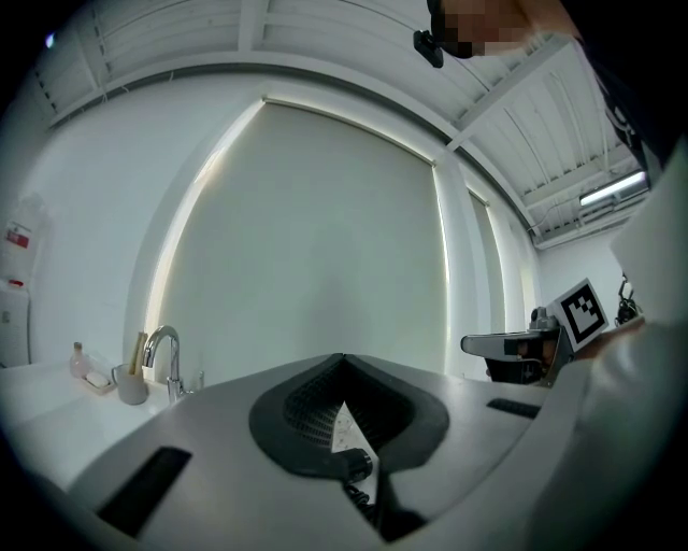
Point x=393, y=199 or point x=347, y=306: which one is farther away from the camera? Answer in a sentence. My answer is point x=393, y=199.
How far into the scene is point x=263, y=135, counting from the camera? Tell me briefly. Roughly 29.6 inches.
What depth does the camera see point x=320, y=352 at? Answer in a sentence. It's roughly 25.1 inches from the lens.
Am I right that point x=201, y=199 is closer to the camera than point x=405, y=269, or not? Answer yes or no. yes
